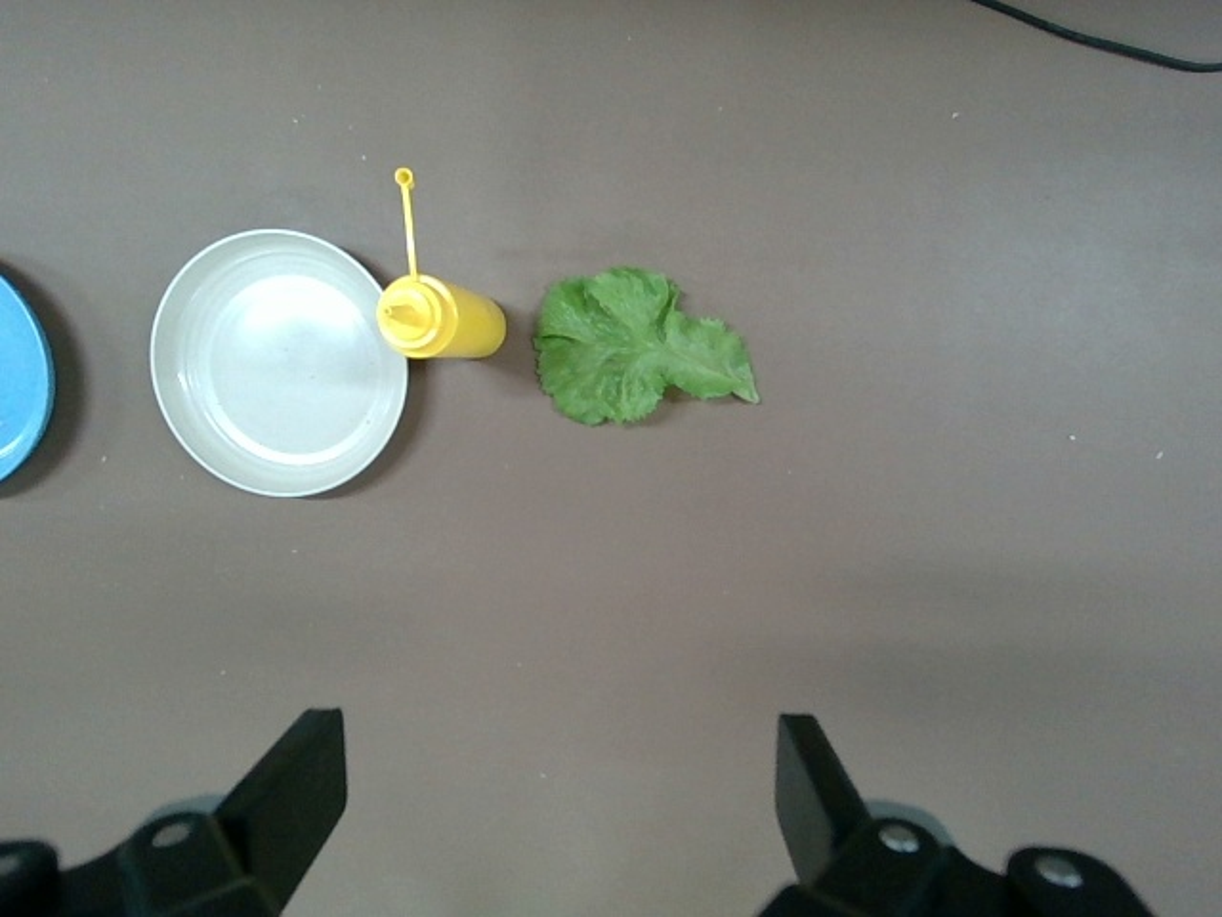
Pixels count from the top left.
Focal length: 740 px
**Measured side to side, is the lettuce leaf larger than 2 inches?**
Yes

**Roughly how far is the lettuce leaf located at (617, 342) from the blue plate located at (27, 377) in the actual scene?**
18.2 inches

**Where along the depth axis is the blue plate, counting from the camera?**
22.5 inches

